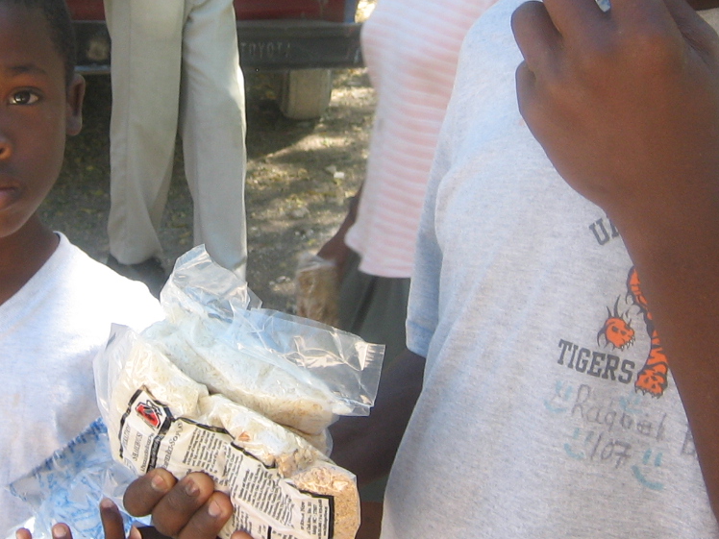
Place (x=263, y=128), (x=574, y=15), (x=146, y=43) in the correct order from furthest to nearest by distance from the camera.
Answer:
(x=263, y=128) → (x=146, y=43) → (x=574, y=15)

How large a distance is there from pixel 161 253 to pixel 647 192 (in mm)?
3934

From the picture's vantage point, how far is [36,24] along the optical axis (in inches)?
63.9

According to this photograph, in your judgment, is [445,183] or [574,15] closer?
[574,15]

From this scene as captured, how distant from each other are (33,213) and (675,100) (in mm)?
1002

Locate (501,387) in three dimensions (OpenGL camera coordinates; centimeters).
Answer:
(13, -11, -122)

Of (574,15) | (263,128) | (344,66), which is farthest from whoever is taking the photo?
(263,128)

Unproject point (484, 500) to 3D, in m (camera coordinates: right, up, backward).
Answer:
(0.12, -0.22, -1.23)

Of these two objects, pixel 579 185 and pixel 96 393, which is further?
pixel 96 393

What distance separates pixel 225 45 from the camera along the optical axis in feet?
14.3

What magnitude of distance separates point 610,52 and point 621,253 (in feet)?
1.03

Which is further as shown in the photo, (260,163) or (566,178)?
(260,163)

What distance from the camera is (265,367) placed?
1.18 m

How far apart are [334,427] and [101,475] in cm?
28

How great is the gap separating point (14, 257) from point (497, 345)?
2.38ft

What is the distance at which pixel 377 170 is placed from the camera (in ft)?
8.75

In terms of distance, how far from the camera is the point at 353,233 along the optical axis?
2736 mm

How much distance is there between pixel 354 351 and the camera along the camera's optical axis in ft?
4.18

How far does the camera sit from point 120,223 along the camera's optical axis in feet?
14.5

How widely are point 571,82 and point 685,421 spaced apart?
373 mm

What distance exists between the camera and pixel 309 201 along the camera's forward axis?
5.35 m

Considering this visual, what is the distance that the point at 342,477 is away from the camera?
1.12 metres

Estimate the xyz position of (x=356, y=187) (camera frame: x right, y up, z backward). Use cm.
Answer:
(-2, 36, -545)
